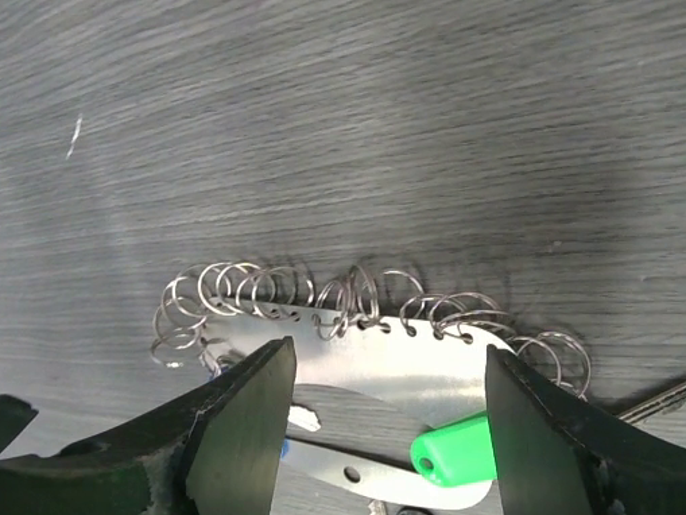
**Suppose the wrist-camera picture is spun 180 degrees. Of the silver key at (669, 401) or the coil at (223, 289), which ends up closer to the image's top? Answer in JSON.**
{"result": "the silver key"}

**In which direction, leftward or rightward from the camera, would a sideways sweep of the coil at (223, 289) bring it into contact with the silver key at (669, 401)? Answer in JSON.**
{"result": "rightward"}

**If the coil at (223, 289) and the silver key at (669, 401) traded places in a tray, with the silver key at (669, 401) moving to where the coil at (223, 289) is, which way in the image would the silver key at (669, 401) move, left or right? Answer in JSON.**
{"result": "left"}

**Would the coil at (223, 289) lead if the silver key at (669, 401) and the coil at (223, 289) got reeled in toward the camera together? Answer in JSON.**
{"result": "no"}

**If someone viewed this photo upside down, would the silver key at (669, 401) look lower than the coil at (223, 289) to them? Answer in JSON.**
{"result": "no"}

